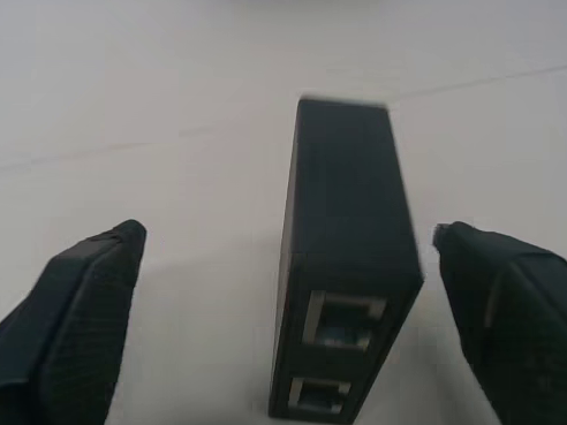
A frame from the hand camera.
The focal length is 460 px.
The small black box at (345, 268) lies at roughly 7.1 centimeters from the camera.
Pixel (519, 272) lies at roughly 7.3 centimeters from the camera.
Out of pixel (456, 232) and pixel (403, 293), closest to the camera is pixel (403, 293).
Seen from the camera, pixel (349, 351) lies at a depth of 8.3 centimeters.
